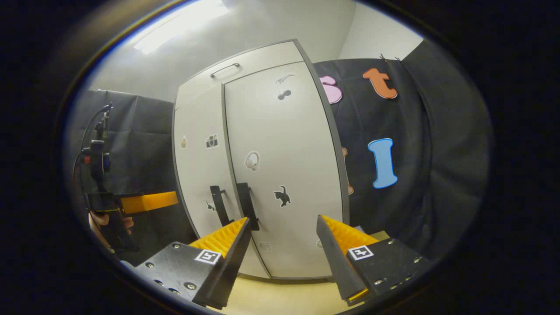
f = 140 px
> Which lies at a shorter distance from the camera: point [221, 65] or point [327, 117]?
Point [327, 117]
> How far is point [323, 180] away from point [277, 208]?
Roughly 5.7 inches
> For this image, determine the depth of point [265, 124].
Roughly 13.4 inches
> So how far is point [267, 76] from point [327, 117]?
Roughly 8.5 inches
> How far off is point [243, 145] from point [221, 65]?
Roughly 14.6 inches
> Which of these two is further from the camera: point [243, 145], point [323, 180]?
Point [243, 145]
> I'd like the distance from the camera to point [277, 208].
Roughly 13.7 inches
